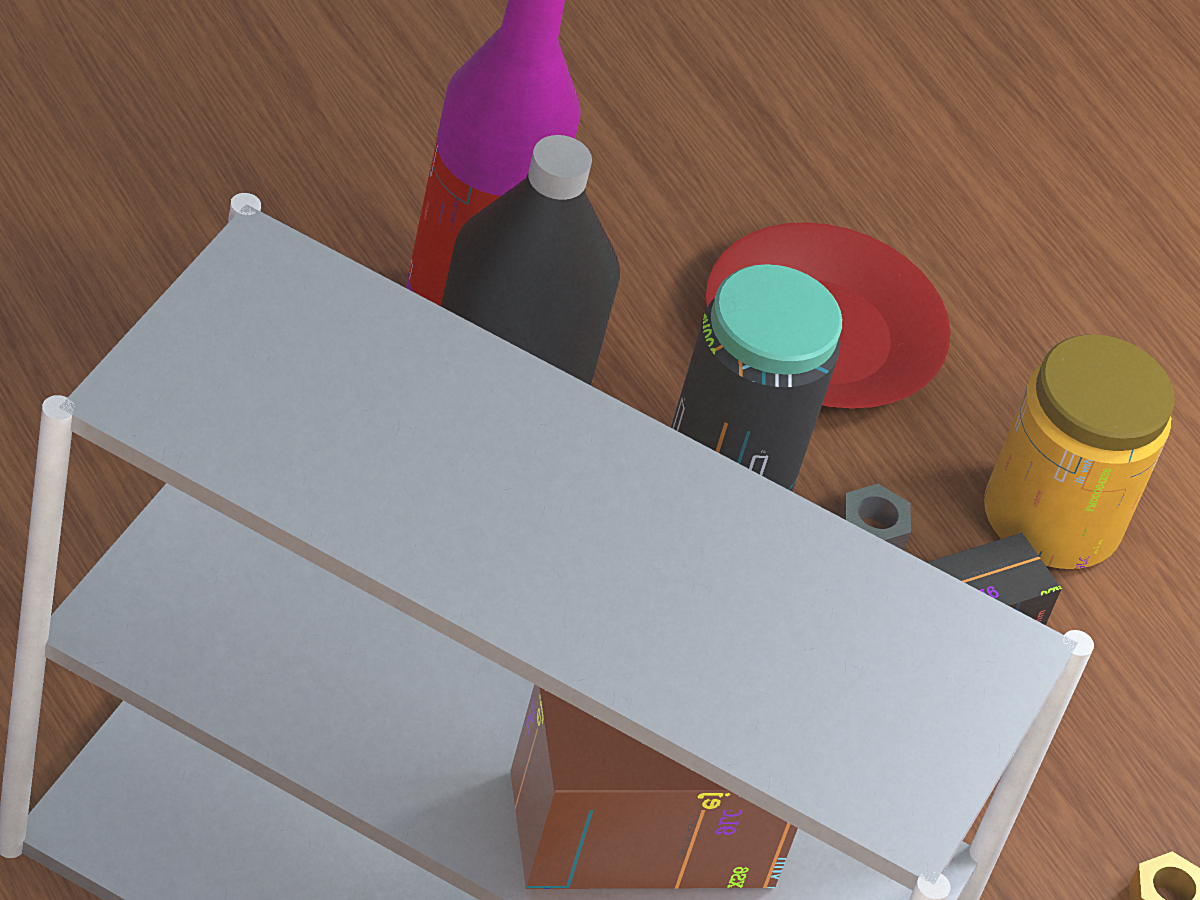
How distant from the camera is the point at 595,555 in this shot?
1696 mm

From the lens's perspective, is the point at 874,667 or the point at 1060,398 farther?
the point at 1060,398

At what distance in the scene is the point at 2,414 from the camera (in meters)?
2.141

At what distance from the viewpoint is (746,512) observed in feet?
5.672

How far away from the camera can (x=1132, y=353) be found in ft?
7.092

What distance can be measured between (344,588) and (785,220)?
579 millimetres

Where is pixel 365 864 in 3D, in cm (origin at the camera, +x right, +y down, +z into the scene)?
(-12.2, 21.6, 197.4)

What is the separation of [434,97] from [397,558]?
74.6 cm

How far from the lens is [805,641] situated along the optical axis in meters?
1.686

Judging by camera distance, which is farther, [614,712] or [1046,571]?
[1046,571]

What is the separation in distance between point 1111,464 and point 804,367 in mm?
191

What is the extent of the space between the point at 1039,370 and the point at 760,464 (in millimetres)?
170

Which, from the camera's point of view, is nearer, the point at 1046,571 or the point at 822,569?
the point at 822,569

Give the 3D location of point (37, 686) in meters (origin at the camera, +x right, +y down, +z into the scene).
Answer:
(-0.274, 0.115, 1.843)

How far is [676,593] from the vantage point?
1.690m

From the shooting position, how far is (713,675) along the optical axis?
1664 millimetres

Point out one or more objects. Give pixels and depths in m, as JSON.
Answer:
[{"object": "jar", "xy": [761, 370], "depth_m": 2.077}]

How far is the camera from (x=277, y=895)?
6.403 ft
